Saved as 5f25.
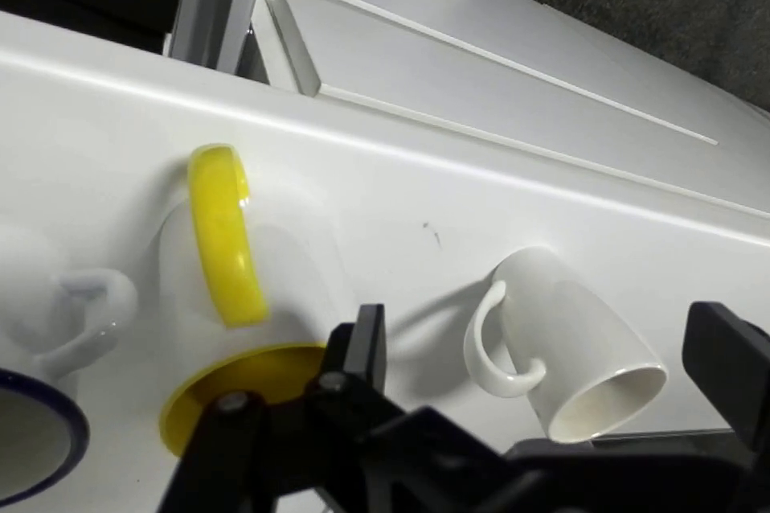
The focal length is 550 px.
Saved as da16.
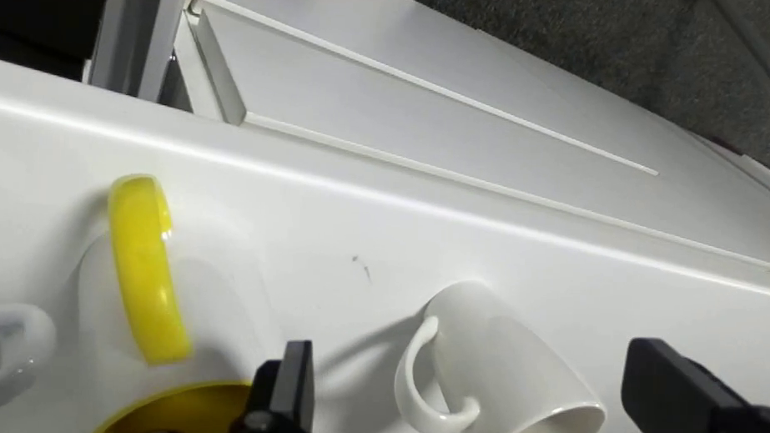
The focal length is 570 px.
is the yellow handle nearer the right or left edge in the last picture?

left

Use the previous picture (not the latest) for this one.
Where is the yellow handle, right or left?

left

